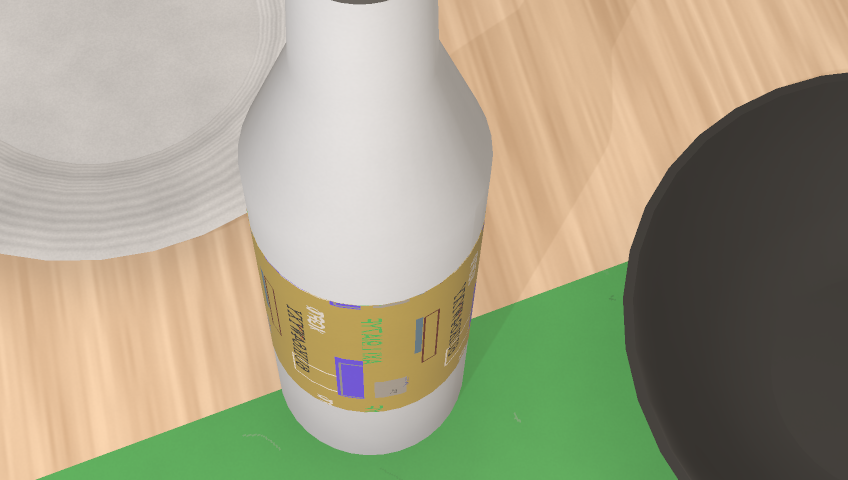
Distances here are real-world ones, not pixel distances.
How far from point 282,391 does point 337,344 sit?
0.09 meters

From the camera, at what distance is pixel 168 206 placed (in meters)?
0.45

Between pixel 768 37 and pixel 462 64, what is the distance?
11.5 centimetres

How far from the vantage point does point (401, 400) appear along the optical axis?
389mm

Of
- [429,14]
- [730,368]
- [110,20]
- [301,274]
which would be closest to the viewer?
[429,14]

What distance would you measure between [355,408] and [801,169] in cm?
17.5

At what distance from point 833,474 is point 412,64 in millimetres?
231

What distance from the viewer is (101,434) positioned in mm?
430

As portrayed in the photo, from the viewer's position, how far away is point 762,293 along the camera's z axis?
17.80 inches

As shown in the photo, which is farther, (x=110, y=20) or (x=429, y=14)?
(x=110, y=20)

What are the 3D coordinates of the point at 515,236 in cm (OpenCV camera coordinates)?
(3.1, -0.1, 46.6)

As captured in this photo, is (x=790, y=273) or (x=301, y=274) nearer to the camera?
(x=301, y=274)

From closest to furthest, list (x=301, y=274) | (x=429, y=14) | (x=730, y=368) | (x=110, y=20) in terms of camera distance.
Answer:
(x=429, y=14)
(x=301, y=274)
(x=730, y=368)
(x=110, y=20)

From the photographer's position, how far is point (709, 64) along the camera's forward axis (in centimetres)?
50.0

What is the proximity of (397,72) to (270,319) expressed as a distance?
12.8 cm

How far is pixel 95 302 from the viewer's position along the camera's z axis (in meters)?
0.45

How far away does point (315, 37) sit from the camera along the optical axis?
0.26 meters

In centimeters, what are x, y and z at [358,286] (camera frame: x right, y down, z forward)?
(-1.5, 1.1, 31.7)

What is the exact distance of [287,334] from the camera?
0.36 meters

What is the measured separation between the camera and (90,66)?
1.601 feet

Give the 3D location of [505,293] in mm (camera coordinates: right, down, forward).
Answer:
(27, 18, 456)
